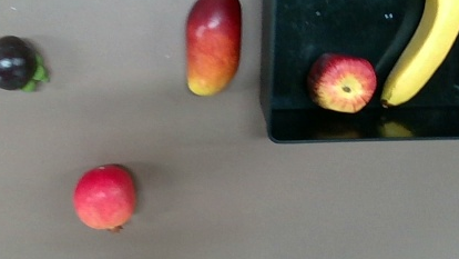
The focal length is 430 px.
Q1. To get rid of the red apple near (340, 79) with a single half-width crop, which side should I cut away, left or right?
A1. right

Q2. If you guide a person sharing the camera's view toward the red apple by clock directions, with 12 straight ahead, is it closer to 9 o'clock or 3 o'clock?
A2. 3 o'clock

